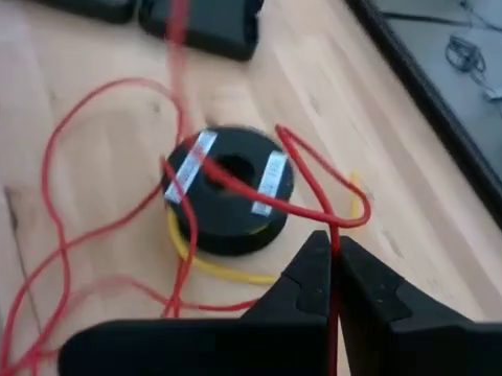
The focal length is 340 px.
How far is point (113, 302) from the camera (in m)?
0.16
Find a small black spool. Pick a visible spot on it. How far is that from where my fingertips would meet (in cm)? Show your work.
Where the fingertips would meet: at (333, 247), depth ≈ 10.9 cm
Small black spool: at (242, 225), depth ≈ 16.7 cm
Forward = object depth - fingertip depth = 16.7 - 10.9 = 5.8 cm
Right of the fingertips ≈ -3.9 cm
Down from the fingertips ≈ -0.1 cm
Total distance = √(forward² + right² + down²) = √(5.8² + (-3.9)² + (-0.1)²) = 7.0 cm
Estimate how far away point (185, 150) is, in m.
0.18
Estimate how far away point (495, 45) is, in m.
2.69
